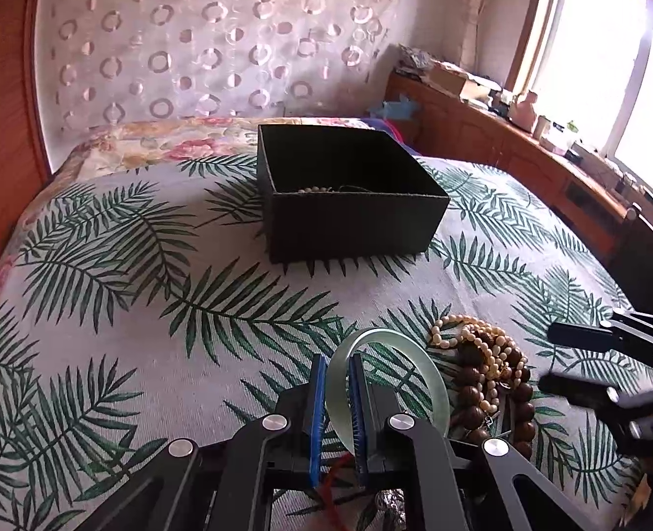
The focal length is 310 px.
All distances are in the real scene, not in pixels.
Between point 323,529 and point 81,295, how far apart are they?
20.8cm

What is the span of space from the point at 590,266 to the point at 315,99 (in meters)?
2.04

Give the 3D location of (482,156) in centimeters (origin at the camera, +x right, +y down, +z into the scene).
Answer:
(82.6, -60.1, 140.4)

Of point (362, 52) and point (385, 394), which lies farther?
point (362, 52)

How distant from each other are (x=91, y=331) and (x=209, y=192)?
0.543 feet

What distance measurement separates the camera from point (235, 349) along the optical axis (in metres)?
0.16

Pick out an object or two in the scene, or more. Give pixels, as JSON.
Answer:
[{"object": "pale green bangle", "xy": [388, 376]}]

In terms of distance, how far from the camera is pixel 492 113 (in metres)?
1.42

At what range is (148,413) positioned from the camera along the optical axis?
0.12 meters

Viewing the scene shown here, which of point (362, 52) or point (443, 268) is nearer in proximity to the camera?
point (443, 268)

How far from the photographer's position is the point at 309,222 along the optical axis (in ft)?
0.63

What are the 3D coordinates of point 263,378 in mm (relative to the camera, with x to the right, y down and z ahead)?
(-34, 59, 150)

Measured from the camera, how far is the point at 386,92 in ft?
6.66

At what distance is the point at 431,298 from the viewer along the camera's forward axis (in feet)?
0.69

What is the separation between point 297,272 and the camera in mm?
209

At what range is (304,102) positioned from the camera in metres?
1.92

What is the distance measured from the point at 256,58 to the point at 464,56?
1391 mm

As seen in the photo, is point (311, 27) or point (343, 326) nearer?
point (343, 326)
